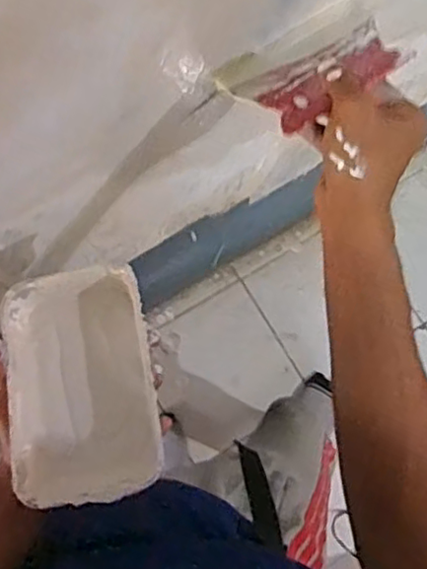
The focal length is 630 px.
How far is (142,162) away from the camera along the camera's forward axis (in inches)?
23.02

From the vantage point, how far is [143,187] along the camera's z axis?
662 millimetres

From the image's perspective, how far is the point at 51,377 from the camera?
1.739 ft

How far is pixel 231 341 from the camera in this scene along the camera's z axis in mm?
1531

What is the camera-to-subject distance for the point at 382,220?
408mm

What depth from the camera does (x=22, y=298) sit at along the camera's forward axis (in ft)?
1.773

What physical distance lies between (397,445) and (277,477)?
385 mm

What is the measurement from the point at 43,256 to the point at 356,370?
1.221 feet

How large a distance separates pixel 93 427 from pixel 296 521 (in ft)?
0.964

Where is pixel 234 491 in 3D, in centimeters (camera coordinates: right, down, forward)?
(2.0, 21.6, 70.8)

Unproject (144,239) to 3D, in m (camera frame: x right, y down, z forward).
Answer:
(-0.094, -0.063, 0.847)

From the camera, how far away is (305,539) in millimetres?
705

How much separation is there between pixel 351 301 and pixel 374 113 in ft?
0.402

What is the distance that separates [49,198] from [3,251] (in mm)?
89

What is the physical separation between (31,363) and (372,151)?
315 mm

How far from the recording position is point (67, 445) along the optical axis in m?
0.522

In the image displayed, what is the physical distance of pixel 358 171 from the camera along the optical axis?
1.315ft

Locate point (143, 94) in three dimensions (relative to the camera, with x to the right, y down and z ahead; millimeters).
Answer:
(-52, -141, 454)
